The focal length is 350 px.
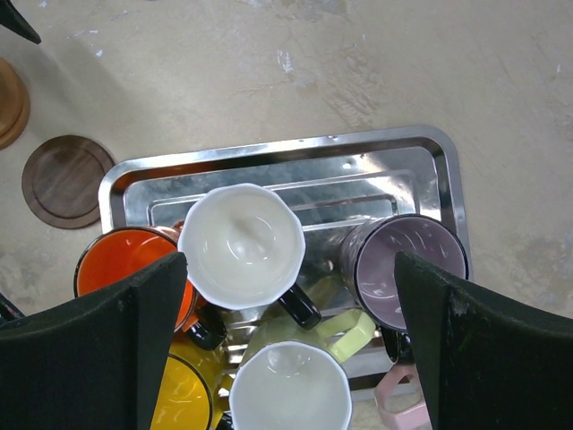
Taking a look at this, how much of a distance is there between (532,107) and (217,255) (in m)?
0.352

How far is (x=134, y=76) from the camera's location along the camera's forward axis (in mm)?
343

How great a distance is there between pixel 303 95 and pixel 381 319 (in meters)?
0.224

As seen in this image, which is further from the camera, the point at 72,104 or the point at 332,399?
the point at 72,104

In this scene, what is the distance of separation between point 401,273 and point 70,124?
0.349 meters

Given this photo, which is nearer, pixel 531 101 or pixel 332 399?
pixel 332 399

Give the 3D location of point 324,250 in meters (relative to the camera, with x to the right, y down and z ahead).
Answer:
(0.032, 0.030, 0.351)

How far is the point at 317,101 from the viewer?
35.1 centimetres

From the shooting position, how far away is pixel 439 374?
10.5cm

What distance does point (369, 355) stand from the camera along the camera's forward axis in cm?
35.1

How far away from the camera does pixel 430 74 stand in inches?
14.05

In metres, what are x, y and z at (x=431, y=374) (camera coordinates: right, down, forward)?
(0.044, 0.049, 0.111)

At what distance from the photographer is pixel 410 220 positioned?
0.276 metres

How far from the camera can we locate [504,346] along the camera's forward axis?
0.072 metres

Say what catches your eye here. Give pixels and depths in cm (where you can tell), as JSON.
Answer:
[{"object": "cups", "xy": [242, 246]}, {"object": "metal tray", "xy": [430, 152], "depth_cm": 35.5}]

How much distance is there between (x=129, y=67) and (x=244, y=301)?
0.867 ft

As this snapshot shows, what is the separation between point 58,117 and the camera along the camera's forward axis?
34.0cm
